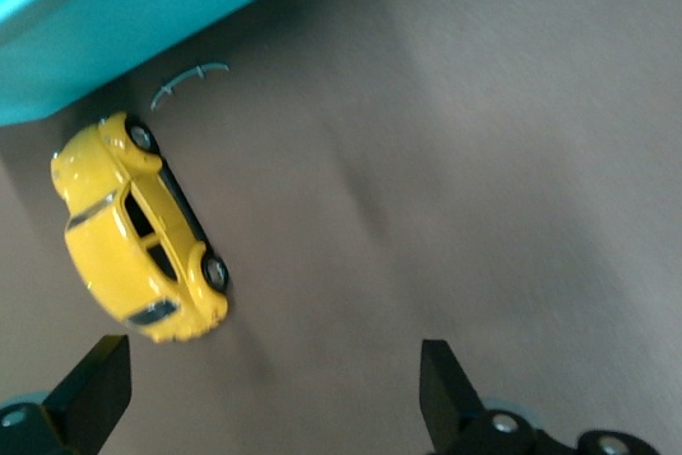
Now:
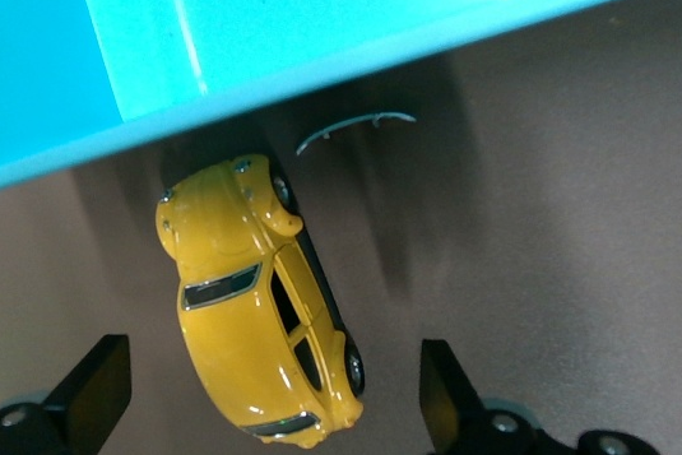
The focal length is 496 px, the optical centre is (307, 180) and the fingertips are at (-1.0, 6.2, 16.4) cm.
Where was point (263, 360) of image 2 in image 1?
[123, 259]
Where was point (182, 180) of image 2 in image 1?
[69, 140]
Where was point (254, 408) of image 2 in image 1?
[126, 299]
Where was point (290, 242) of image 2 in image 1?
[148, 174]
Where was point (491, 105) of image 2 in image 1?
[277, 46]
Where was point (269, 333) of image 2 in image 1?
[124, 238]
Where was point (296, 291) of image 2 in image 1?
[150, 207]
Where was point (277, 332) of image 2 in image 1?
[130, 236]
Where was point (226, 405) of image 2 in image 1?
[106, 300]
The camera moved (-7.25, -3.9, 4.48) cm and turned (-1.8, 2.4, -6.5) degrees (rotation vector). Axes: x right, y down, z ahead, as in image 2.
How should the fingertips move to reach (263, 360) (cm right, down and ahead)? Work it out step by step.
Same point in image 1: (123, 259)
Lens distortion: small
Corrected for the turn = (123, 259) rotated by (1.8, -2.4, 6.5) degrees = (93, 222)
Disparity in x = 93 - 263 = -170 px
Pixels from centre = 93 - 307 = -214 px
Depth = (focal length · move right - pixels from centre · move ahead) / disparity = (496 · (-7.25) - (-214) · 4.48) / (-170) = (-3596 - (-958.72)) / (-170) = -2637.28 / (-170) = 15.5 cm
Right of the camera = (x - centre x) · depth / focal length = (263 - 307) · 15.5 / 496 = -1.4 cm
Down from the camera = (y - centre y) · depth / focal length = (360 - 180) · 15.5 / 496 = 5.6 cm
Offset = (right, down, depth) - fingertips = (-1.4, 5.6, 15.5) - (-1.0, 6.2, 16.4) = (-0.4, -0.6, -0.9) cm
Between the fingers? yes
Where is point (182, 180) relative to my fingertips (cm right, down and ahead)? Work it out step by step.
Same point in image 1: (69, 140)
Lens distortion: small
Corrected for the turn = (69, 140) rotated by (1.8, -2.4, 6.5) degrees = (49, 95)
Disparity in x = 49 - 182 = -133 px
Pixels from centre = 49 - 307 = -258 px
Depth = (focal length · move right - pixels from centre · move ahead) / disparity = (496 · (-7.25) - (-258) · 4.48) / (-133) = (-3596 - (-1155.84)) / (-133) = -2440.16 / (-133) = 18.3 cm
Right of the camera = (x - centre x) · depth / focal length = (182 - 307) · 18.3 / 496 = -4.6 cm
Down from the camera = (y - centre y) · depth / focal length = (180 - 180) · 18.3 / 496 = 0.0 cm
Offset = (right, down, depth) - fingertips = (-4.6, 0.0, 18.3) - (-1.0, 6.2, 16.4) = (-3.6, -6.2, 1.9) cm
Between the fingers? no
